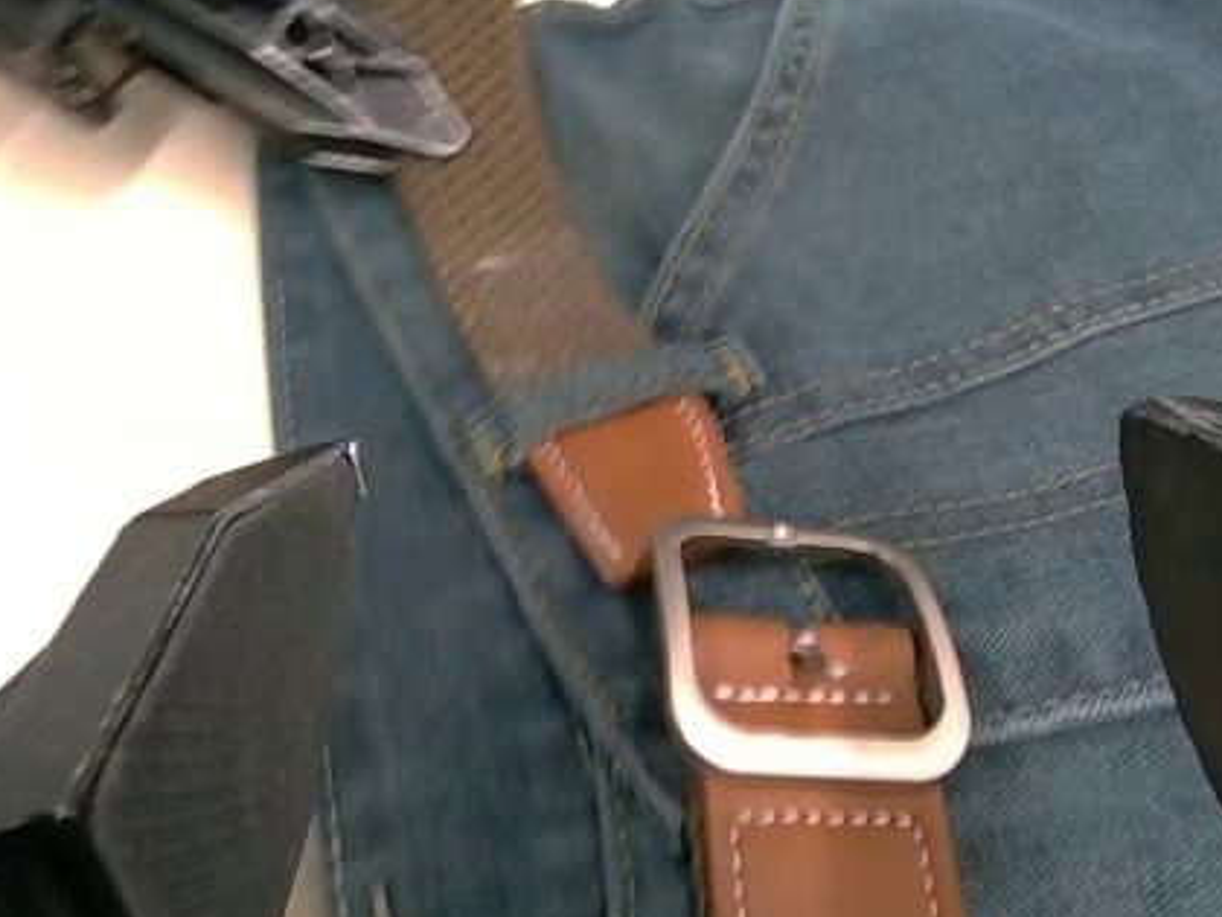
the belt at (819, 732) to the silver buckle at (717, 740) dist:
0.6 inches
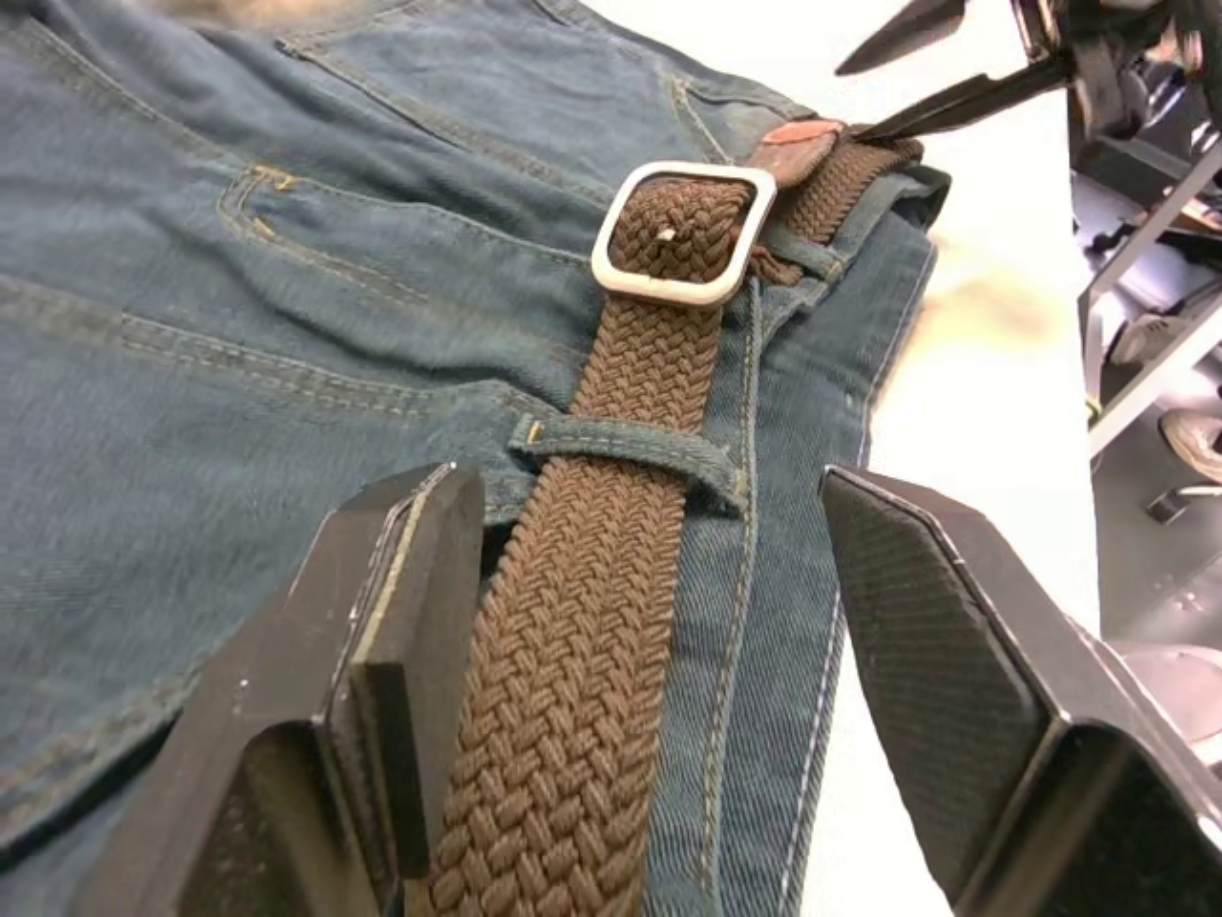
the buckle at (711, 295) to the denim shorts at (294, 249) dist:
4.8 inches
